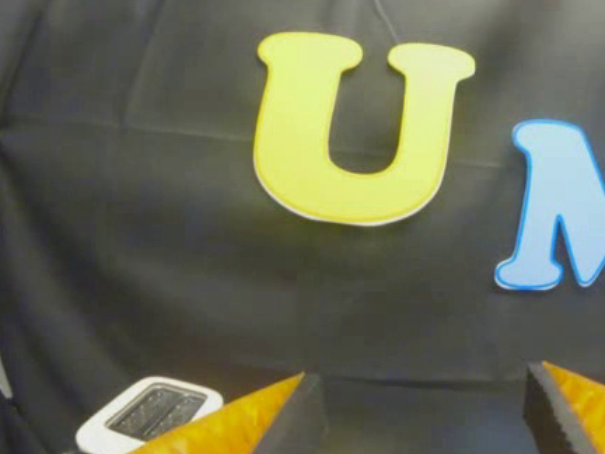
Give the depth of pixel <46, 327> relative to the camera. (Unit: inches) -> 29.8 inches from the camera.
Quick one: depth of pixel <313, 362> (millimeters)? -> Depth: 715 millimeters.
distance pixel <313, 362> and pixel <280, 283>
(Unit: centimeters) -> It comes to 15.8 centimeters.
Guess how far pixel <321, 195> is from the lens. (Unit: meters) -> Roughly 0.681 meters.
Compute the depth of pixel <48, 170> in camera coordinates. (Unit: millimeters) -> It's 729 millimeters away.
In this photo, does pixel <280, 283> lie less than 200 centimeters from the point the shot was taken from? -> Yep
